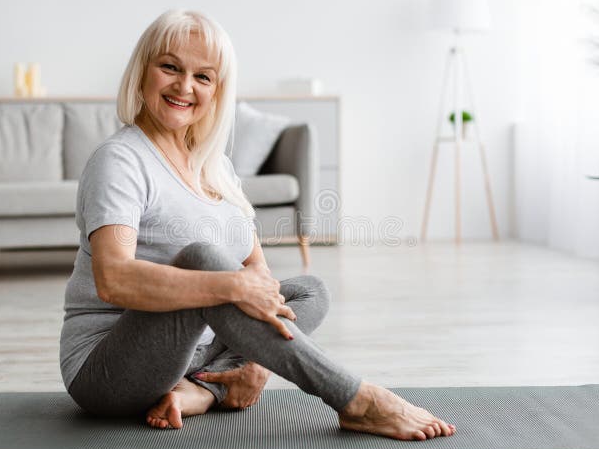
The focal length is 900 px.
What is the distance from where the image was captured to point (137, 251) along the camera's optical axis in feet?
5.76

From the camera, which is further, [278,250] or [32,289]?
[278,250]

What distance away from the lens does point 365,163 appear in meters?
6.16

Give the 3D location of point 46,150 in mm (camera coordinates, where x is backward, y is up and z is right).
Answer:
(-4873, 407, -1390)

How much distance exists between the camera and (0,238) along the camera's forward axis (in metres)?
4.08

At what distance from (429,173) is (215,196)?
445 centimetres

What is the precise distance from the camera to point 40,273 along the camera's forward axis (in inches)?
177

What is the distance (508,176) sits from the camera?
6.21m

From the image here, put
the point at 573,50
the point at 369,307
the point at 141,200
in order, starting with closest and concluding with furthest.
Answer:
1. the point at 141,200
2. the point at 369,307
3. the point at 573,50

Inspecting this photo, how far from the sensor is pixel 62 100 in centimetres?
567

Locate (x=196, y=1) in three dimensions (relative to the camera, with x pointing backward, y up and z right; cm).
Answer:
(-601, 150, -69)

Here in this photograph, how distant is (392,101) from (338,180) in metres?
0.76

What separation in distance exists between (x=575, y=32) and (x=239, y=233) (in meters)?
3.97

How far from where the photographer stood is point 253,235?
1.95 meters

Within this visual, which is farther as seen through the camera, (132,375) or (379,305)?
(379,305)

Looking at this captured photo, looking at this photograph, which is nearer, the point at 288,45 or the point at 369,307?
the point at 369,307

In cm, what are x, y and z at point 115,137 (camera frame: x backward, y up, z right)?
(-173, 17, -36)

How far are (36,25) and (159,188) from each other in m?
4.62

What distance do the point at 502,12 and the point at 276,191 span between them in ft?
8.31

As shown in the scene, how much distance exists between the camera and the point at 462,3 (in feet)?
18.5

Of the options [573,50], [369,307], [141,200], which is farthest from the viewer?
[573,50]

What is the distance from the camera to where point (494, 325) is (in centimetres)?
303

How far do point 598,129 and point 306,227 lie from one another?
177 centimetres
